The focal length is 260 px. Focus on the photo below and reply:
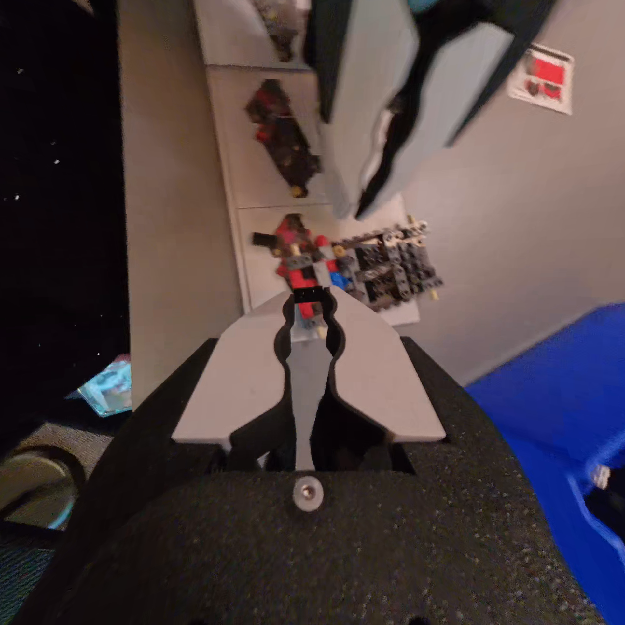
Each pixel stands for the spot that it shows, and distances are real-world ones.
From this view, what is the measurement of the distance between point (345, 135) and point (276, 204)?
76 mm

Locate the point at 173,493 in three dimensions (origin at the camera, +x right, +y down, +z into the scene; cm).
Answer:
(-2.6, 3.4, 5.0)

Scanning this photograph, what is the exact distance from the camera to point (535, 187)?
229 mm

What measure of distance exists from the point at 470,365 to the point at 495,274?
79 mm

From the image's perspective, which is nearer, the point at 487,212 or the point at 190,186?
the point at 190,186

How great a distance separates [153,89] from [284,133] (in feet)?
0.282

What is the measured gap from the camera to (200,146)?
173 millimetres

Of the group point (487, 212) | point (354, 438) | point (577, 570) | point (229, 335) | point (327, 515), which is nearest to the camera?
point (327, 515)

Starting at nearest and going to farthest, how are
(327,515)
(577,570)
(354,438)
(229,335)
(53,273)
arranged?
(327,515) → (354,438) → (229,335) → (577,570) → (53,273)

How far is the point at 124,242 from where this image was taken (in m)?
0.175

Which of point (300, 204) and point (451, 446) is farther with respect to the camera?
point (300, 204)

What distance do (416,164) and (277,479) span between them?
14.9 cm

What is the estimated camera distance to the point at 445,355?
0.685ft

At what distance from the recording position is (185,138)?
17.1cm

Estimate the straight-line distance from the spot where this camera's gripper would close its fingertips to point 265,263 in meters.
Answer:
0.053

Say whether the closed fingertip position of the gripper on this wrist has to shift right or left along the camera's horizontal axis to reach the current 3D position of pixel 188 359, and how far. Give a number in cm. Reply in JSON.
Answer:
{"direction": "left", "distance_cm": 3.9}

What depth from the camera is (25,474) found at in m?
0.709

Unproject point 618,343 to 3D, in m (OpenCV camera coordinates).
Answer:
(0.197, 0.020, 0.169)

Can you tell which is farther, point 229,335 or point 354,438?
point 229,335

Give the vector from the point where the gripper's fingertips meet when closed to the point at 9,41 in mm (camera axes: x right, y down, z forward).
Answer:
(-172, -145, 6)

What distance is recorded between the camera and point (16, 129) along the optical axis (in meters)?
0.151

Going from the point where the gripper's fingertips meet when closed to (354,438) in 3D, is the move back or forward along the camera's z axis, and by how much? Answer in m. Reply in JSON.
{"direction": "back", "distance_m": 0.073}

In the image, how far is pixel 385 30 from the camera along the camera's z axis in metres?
0.091

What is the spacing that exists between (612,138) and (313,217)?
1.001 feet

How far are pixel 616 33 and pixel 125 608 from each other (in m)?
0.491

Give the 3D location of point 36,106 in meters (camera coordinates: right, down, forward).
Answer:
(-0.162, -0.121, 0.154)

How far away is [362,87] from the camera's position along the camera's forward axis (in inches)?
4.05
